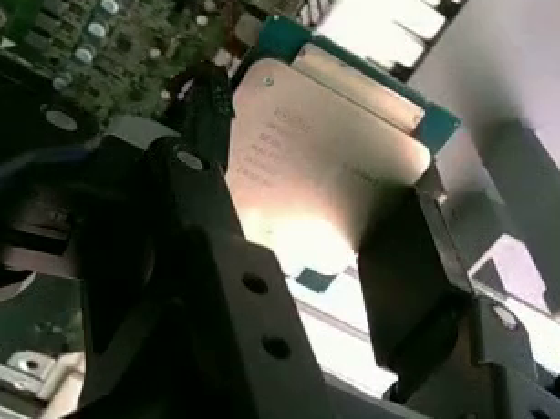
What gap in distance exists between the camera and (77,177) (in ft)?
0.346

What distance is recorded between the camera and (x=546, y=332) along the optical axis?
1.556 feet

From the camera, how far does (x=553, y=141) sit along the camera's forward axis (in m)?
0.397

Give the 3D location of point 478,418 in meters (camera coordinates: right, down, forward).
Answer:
(0.027, 0.028, 0.098)

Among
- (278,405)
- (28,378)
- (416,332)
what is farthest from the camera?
(28,378)

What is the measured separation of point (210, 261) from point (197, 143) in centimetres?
4.1

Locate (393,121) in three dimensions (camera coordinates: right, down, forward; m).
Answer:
(0.023, -0.018, 0.150)

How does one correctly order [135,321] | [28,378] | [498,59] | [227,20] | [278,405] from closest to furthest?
[278,405]
[135,321]
[28,378]
[227,20]
[498,59]

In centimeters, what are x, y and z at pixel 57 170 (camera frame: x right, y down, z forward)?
(-3.2, -0.6, 10.3)

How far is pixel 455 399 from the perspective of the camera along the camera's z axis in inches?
4.24

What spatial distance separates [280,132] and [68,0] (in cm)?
22.8

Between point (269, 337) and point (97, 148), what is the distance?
47 millimetres

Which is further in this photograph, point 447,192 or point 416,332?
point 447,192

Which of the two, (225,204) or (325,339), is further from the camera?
(325,339)

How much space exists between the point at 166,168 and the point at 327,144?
0.169 feet

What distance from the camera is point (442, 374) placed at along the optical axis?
11.7cm

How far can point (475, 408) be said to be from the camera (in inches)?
3.94

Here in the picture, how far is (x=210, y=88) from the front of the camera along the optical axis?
0.143 m

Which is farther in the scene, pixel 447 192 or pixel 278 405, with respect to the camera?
pixel 447 192

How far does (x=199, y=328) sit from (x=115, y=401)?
0.013 meters

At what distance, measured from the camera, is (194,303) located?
8.7 centimetres

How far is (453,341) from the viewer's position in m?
0.124
